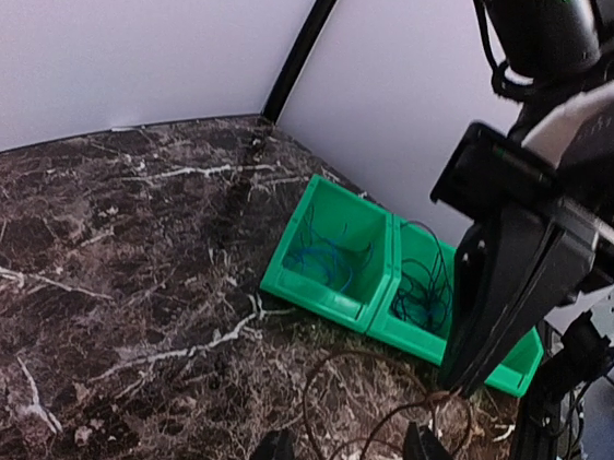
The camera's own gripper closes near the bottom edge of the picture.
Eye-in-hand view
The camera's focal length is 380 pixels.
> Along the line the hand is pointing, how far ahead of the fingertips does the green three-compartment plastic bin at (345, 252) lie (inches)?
roughly 16.0 inches
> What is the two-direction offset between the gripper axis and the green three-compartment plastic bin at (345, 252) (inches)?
0.1 inches right, then 5.1 inches down
